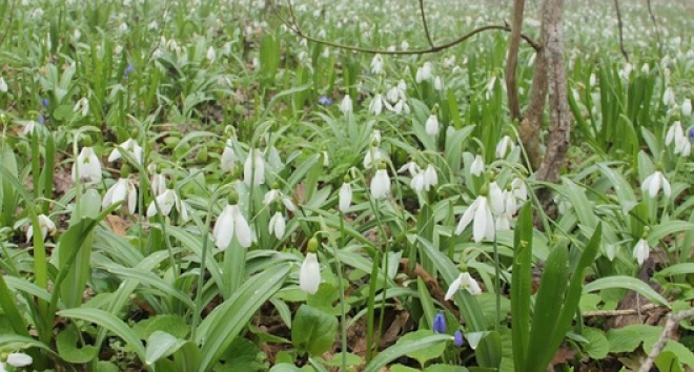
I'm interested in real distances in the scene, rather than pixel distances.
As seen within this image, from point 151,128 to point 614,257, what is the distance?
2903mm

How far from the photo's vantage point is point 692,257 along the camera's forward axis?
2.72m

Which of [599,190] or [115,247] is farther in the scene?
[599,190]

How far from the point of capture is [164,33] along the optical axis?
6.00 m

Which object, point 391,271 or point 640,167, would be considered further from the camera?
point 640,167

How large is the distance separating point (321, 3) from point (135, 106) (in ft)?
25.3

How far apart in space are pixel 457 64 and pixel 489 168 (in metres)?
4.89

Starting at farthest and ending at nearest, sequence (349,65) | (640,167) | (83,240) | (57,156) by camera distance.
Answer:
(349,65) > (57,156) > (640,167) > (83,240)

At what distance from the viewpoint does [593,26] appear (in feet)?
41.1

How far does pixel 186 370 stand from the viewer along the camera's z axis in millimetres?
1779

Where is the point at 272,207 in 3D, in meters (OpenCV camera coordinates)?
(-0.28, 0.08, 2.61)

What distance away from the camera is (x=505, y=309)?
2209mm

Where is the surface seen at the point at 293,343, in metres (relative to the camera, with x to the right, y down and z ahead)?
(-0.15, 0.45, 2.04)

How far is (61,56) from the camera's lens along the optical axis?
16.3ft

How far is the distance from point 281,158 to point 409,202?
0.69m

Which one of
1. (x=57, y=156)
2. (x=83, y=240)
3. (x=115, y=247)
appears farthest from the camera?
(x=57, y=156)

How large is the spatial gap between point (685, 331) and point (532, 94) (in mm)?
1634

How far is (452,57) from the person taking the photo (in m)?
6.15

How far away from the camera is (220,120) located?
15.7ft

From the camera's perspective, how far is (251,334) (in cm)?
217

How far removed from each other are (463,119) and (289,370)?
9.74 feet

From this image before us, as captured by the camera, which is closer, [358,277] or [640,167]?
[358,277]

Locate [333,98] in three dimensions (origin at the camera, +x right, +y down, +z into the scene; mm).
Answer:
(-102, -677, 5431)
